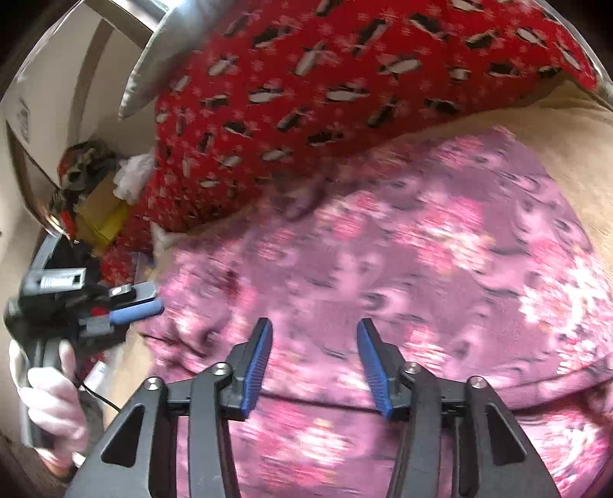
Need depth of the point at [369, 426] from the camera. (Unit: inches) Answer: 3.3 inches
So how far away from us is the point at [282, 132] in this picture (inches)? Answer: 12.4 inches
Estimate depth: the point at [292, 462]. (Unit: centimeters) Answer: 8.7 centimeters
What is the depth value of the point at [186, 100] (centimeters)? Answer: 28.5 centimeters
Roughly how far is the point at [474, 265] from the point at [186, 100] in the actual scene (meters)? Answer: 0.436 meters
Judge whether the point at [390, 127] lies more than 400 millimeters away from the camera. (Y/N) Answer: N
